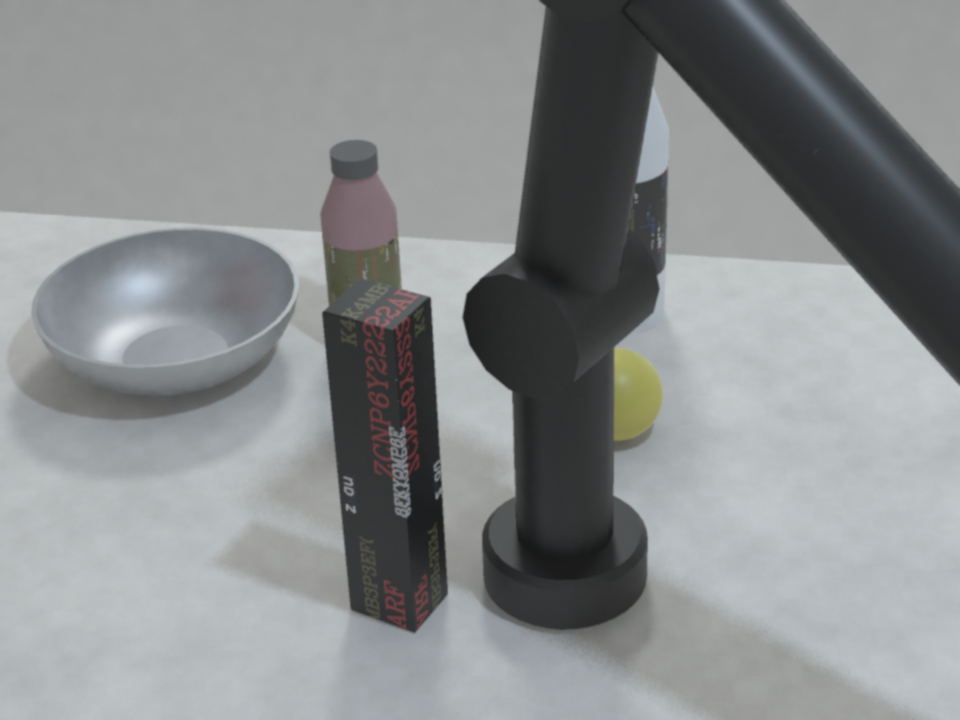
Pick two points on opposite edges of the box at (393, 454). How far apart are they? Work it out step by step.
Real size ≈ 5.4 cm
Edges: (336, 458), (439, 452)
Apparent size = √((439 - 336)² + (458 - 452)²) = 103 px
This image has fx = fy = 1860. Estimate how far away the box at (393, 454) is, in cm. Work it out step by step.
Distance from the camera = focal length · real size / apparent size = 1860 · 5.4 / 103 = 97.5 cm
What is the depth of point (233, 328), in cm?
126.2
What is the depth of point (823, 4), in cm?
320.0
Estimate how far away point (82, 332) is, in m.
1.245
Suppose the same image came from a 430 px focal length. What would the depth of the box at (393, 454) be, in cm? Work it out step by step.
Distance from the camera = focal length · real size / apparent size = 430 · 5.4 / 103 = 22.5 cm
